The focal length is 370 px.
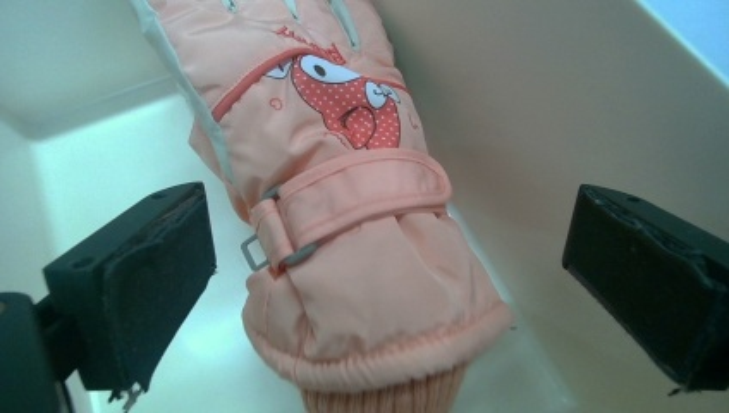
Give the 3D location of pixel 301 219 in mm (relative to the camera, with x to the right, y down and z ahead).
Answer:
(-19, 4, 113)

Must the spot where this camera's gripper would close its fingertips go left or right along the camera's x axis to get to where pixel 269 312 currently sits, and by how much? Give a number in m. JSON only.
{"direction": "left", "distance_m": 0.035}

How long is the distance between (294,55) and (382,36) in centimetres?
6.3

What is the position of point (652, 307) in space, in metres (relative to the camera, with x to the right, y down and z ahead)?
(0.054, 0.019, 0.070)

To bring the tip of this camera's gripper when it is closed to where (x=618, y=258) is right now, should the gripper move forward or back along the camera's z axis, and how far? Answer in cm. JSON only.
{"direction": "back", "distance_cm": 3.1}

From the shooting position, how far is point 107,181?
211mm

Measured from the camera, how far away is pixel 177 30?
12.7 centimetres

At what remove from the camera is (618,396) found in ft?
0.538

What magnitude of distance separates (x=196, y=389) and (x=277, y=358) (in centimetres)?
8.5

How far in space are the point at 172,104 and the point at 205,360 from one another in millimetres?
156

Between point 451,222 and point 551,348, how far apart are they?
10.3 cm

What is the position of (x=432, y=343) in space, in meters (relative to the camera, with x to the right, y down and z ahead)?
(0.019, 0.038, 0.105)

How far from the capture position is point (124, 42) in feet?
0.706

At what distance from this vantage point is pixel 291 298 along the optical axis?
4.54 inches

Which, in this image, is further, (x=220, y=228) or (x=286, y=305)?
(x=220, y=228)

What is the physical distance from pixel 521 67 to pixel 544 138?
28 millimetres

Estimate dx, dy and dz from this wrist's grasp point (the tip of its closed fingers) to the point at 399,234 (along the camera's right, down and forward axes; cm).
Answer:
(0.6, 1.3, 0.8)

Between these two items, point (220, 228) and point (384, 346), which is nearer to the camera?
point (384, 346)

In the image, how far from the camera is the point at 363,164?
0.389ft

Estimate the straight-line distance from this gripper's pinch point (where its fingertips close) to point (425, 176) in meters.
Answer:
0.031

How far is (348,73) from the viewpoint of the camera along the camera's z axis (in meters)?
0.132

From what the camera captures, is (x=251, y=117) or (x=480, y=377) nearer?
(x=251, y=117)

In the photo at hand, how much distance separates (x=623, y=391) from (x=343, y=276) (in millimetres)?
142

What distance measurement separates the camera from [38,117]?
0.220 meters

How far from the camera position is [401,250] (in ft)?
0.372
